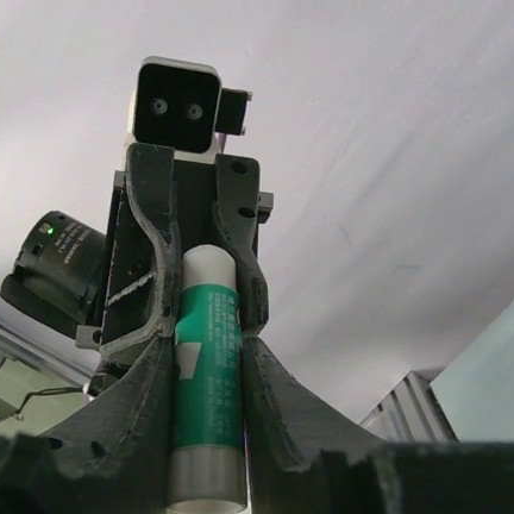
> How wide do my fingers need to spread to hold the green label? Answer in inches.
0.6 in.
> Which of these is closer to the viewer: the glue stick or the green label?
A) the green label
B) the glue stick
B
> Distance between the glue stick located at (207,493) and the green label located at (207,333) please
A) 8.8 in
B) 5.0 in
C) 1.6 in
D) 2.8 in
C
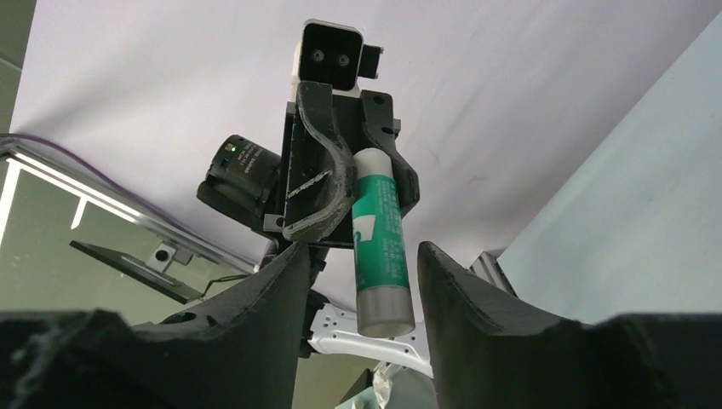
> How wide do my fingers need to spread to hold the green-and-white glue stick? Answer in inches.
0.7 in.
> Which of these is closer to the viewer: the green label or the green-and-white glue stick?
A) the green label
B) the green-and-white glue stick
B
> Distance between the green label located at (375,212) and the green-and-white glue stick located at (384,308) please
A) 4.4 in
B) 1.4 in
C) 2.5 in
B
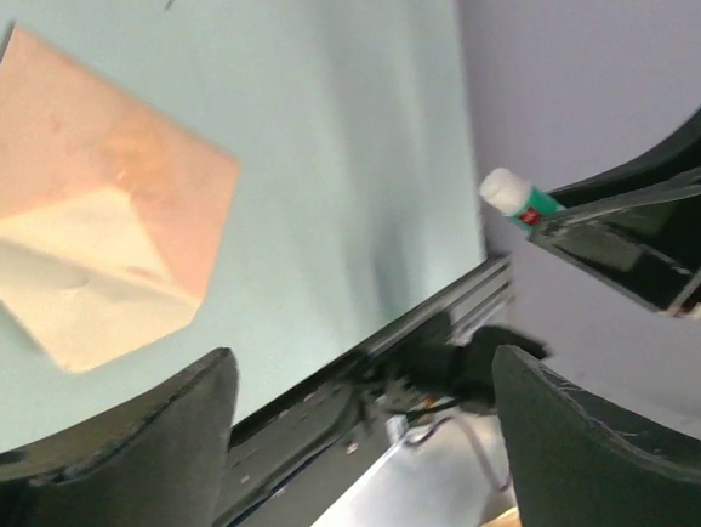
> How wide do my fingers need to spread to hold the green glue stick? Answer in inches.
0.8 in.
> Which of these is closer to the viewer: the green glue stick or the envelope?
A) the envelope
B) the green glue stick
B
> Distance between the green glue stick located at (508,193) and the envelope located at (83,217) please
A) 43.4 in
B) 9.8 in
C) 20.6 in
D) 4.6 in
B
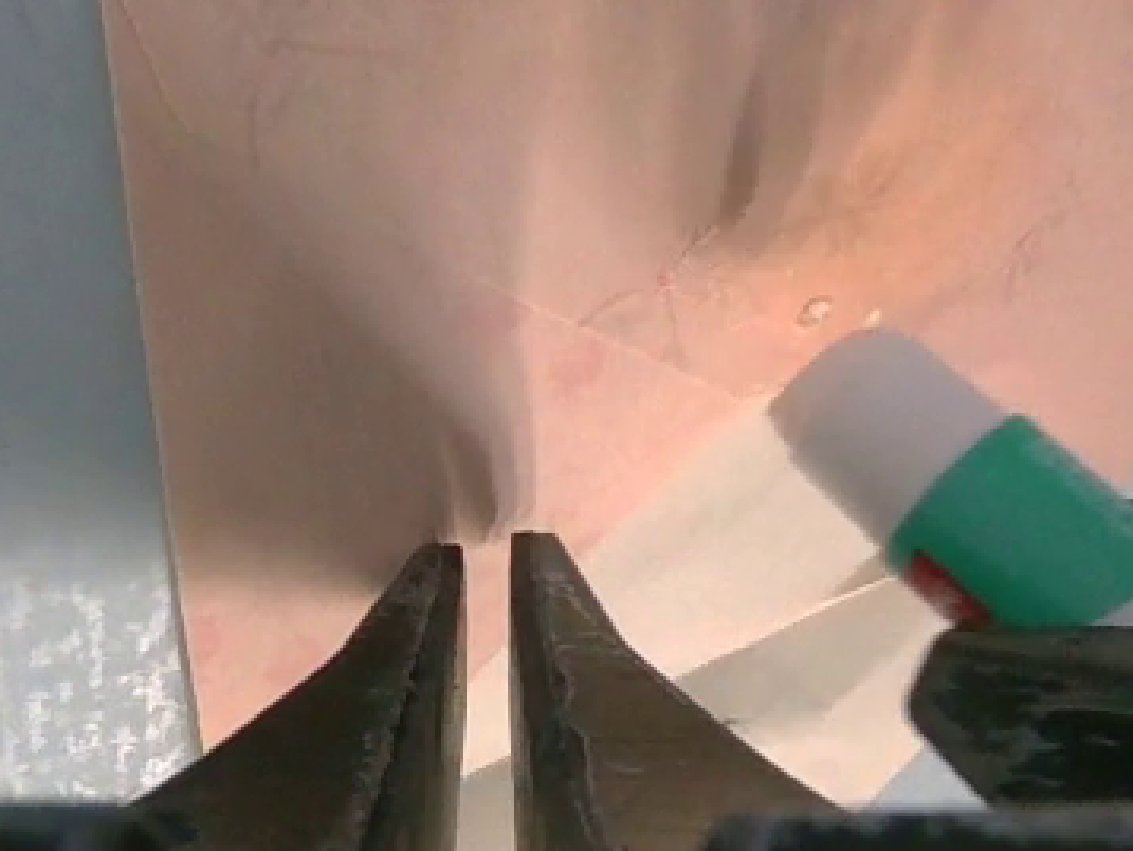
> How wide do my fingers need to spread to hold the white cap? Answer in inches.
0.7 in.
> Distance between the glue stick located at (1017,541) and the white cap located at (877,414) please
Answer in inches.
0.7 in.
